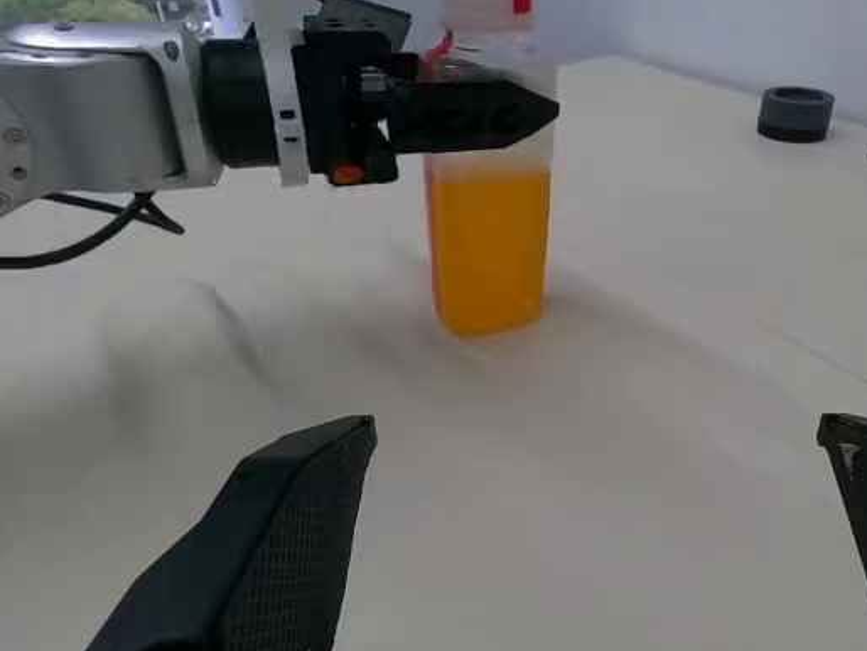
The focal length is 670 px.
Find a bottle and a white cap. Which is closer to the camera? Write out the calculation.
Bottle: at (490, 196), depth ≈ 32.5 cm
White cap: at (481, 0), depth ≈ 29.0 cm
Depths: 29.0 < 32.5
Closer: white cap
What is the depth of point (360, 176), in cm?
30.3
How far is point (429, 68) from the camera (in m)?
0.294
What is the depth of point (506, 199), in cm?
32.9
